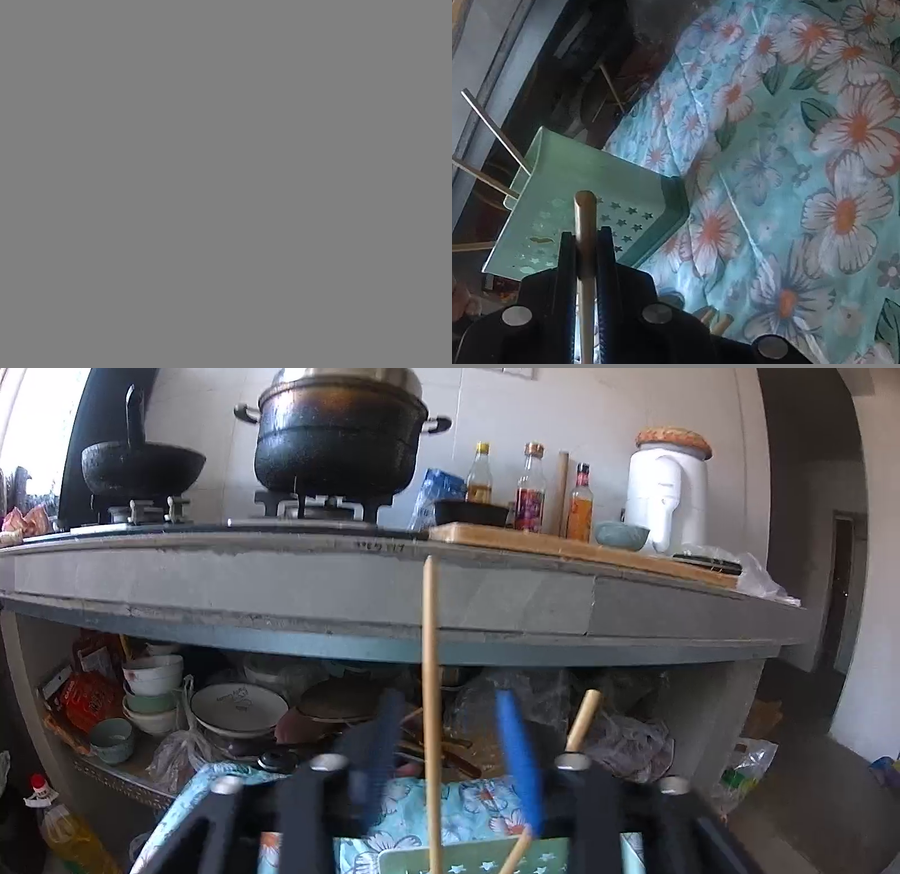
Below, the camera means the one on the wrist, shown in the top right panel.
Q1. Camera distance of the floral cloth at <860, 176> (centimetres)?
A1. ~20.9 cm

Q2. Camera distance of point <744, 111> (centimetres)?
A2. ~31.6 cm

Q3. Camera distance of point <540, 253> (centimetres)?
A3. ~36.3 cm

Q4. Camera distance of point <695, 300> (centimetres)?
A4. ~28.3 cm

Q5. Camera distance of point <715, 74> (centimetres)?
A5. ~37.7 cm

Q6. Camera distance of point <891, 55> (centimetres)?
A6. ~38.4 cm

